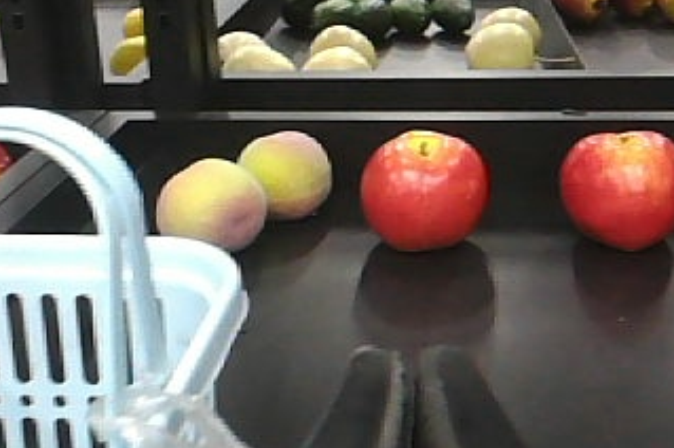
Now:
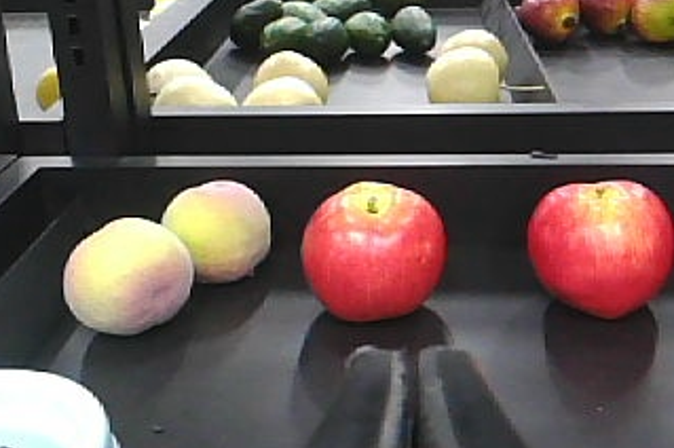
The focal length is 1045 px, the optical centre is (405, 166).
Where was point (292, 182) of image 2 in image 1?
[350, 133]
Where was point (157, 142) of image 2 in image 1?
[228, 100]
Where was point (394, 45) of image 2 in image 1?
[434, 24]
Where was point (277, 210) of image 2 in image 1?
[337, 157]
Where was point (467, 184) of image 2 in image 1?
[506, 135]
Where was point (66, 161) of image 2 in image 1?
[150, 115]
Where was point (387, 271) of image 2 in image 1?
[437, 205]
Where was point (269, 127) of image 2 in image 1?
[327, 88]
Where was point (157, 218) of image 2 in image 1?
[234, 160]
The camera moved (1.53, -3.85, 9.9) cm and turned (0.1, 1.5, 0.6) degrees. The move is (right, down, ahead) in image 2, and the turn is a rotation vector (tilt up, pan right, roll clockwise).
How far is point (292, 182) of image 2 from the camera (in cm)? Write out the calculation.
Match in image 1: (350, 133)
Lens distortion: small
Without the rotation = (350, 133) rotated by (-0.1, -1.5, -0.6) degrees = (322, 135)
Parallax in y = 135 − 182 = -47 px
Pixels from centre = 135 − 166 = -31 px
Depth = (focal length × move down − pixels from centre × move ahead) / parallax = (1045 × (-3.85) − (-31) × 9.9) / (-47) = (-4023.25 − (-306.9)) / (-47) = -3716.35 / (-47) = 79.1 cm
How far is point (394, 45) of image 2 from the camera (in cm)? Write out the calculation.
Match in image 1: (434, 24)
Lens distortion: small
Without the rotation = (434, 24) rotated by (-0.1, -1.5, -0.6) degrees = (405, 26)
Parallax in y = 26 − 45 = -19 px
Pixels from centre = 26 − 166 = -140 px
Depth = (focal length × move down − pixels from centre × move ahead) / parallax = (1045 × (-3.85) − (-140) × 9.9) / (-19) = (-4023.25 − (-1386)) / (-19) = -2637.25 / (-19) = 138.8 cm
